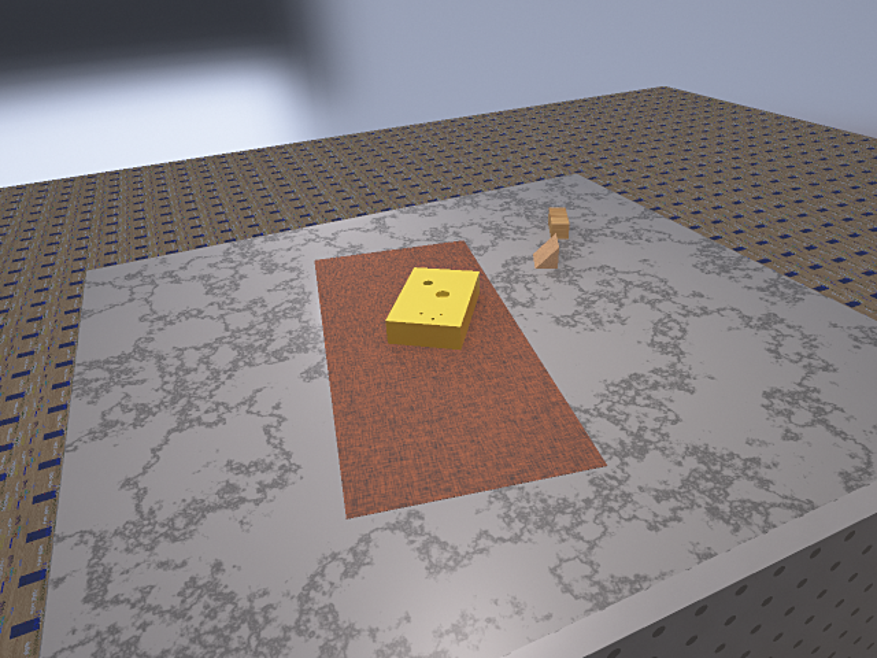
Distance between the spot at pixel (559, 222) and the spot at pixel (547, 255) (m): 0.13 m
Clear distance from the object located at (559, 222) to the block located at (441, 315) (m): 0.26 m
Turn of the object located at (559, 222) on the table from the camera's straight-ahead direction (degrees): 6°
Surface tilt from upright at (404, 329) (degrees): 1°
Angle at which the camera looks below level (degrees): 33°
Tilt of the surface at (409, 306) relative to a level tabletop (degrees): 0°
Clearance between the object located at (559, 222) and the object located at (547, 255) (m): 0.07 m
